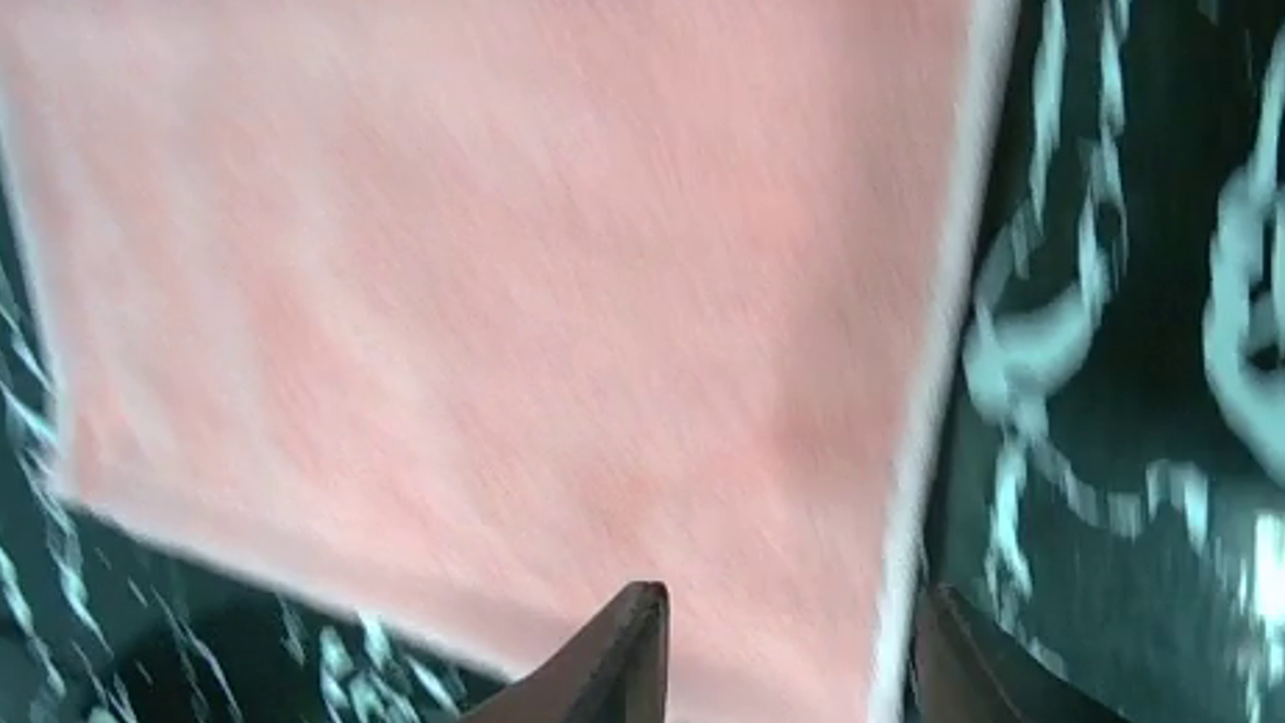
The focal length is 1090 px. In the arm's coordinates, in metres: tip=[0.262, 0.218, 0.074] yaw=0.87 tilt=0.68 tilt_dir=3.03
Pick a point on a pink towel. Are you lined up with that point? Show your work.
Pink towel: at (493, 159)
Spot straight below the gripper: (928, 483)
Gap right in the image ≈ -0.092 m
Gap up in the image ≈ 0.057 m
Image right, in the arm's axes = (cos(yaw), sin(yaw)) = (cos(0.87), sin(0.87)) = (0.645, 0.764)
Image up, in the arm's axes = (-sin(yaw), cos(yaw)) = (-0.764, 0.645)
Move = gap right × image right + gap up × image up = -0.092 × (0.645, 0.764) + 0.057 × (-0.764, 0.645) = (-0.103, -0.034) m
Target = tip + move = (0.262, 0.218) + (-0.103, -0.034) = (0.159, 0.184) m
Length of the move = √((-0.103)² + (-0.034)²) = 0.108 m
Lined up (within 0.02 m)? 0.108 ≥ 0.02, so no
